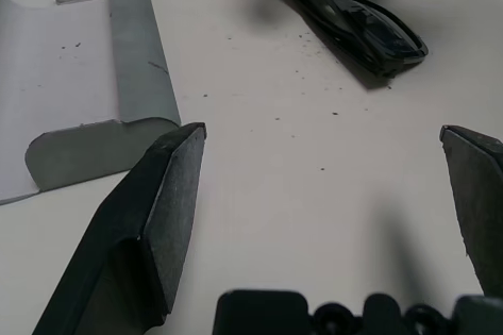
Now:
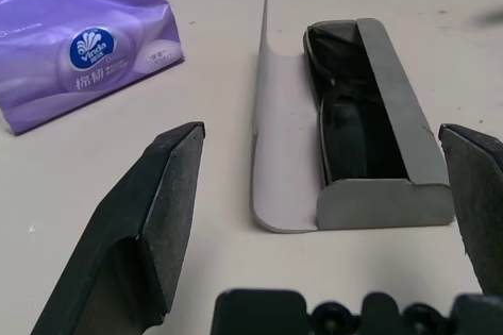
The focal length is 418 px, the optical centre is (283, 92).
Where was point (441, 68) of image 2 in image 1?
[205, 0]
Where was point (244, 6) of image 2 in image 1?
out of view
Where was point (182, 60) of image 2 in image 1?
out of view
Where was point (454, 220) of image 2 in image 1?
hidden
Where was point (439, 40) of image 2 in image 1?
out of view
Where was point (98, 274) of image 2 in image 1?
on the gripper
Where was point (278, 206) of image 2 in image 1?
out of view
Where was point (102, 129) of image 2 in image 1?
out of view
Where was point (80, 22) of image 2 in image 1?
out of view
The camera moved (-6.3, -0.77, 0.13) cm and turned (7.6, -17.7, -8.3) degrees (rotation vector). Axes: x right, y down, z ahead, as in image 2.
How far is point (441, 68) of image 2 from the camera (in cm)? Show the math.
In image 1: (205, 0)
Lens distortion: small
With the camera's turn undone = (205, 0) rotated by (-7.6, 17.7, 8.3) degrees = (345, 57)
Disparity in x = 345 − 441 = -96 px
Pixels from centre = 345 − 283 = 62 px
Depth = (focal length × move right − pixels from centre × move ahead) / disparity = (418 × (-6.3) − 62 × 0.13) / (-96) = (-2633.4 − 8.06) / (-96) = -2641.46 / (-96) = 27.5 cm
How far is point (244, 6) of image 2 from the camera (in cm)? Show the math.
In image 1: out of view, so can't triangulate
Depth ≈ 38.1 cm
